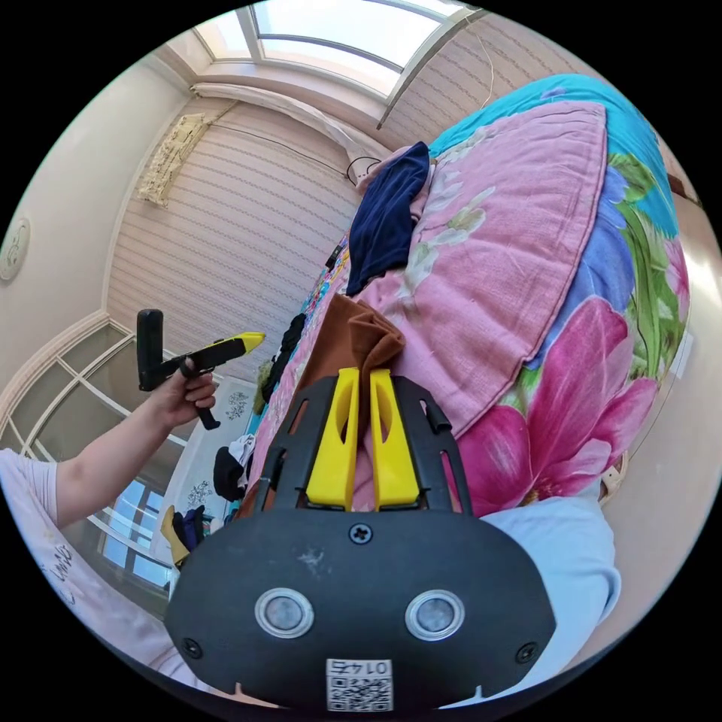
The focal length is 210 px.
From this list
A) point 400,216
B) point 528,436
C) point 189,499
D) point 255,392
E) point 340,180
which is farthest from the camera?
point 255,392

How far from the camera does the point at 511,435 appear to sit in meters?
0.106

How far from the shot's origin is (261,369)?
5.458 feet

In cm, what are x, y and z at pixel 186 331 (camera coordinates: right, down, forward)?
(-184.3, -39.5, 181.3)

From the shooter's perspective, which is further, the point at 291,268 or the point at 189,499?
the point at 291,268

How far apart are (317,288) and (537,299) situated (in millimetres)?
1482

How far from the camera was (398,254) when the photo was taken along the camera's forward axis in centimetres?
27.6

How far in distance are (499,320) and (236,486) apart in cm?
111.8

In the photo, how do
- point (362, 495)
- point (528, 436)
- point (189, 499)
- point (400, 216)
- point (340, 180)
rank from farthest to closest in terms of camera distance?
1. point (340, 180)
2. point (189, 499)
3. point (400, 216)
4. point (362, 495)
5. point (528, 436)

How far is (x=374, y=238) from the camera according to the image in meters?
0.333

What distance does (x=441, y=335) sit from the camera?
0.526 feet

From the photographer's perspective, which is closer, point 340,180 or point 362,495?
point 362,495

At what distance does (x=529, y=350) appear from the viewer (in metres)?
0.103

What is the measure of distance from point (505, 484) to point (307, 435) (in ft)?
0.402

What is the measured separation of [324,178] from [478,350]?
2191 mm

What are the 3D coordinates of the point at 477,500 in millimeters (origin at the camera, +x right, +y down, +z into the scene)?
(80, 89, 112)

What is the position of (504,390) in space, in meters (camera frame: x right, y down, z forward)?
(0.091, 0.014, 0.113)

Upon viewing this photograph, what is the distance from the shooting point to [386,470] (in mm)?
66

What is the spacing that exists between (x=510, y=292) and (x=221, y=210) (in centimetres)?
232.3

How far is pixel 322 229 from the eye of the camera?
170.2 centimetres

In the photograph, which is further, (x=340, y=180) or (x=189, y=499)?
(x=340, y=180)

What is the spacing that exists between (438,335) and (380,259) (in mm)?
211

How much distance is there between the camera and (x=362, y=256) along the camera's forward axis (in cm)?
40.4
